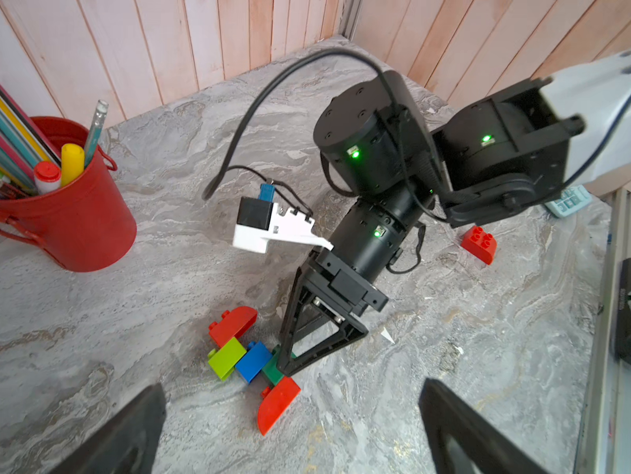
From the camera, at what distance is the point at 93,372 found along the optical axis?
0.754 ft

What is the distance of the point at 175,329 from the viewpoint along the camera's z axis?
0.266 metres

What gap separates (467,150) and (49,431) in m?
0.400

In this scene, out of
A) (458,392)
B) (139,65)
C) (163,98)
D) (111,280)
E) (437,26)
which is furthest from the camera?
(437,26)

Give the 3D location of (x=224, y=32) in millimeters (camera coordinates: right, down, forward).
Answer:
(-163, -338, 465)

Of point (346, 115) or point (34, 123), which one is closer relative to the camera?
point (346, 115)

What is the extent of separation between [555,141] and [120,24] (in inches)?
19.16

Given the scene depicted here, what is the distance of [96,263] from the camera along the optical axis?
267 millimetres

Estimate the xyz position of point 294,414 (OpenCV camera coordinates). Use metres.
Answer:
(-0.022, 0.162, 0.256)

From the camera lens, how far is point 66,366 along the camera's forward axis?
0.742 ft

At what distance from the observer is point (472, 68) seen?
0.646m

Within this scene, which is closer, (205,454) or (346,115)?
(346,115)

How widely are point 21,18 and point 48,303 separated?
288 mm

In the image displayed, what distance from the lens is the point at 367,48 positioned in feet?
2.404

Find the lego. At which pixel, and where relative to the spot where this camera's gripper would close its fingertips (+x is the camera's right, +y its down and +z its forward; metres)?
(245, 362), offset (-0.057, 0.056, 0.146)

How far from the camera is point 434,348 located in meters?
0.327

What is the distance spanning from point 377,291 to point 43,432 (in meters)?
0.300

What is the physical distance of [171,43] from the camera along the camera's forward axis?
403 mm
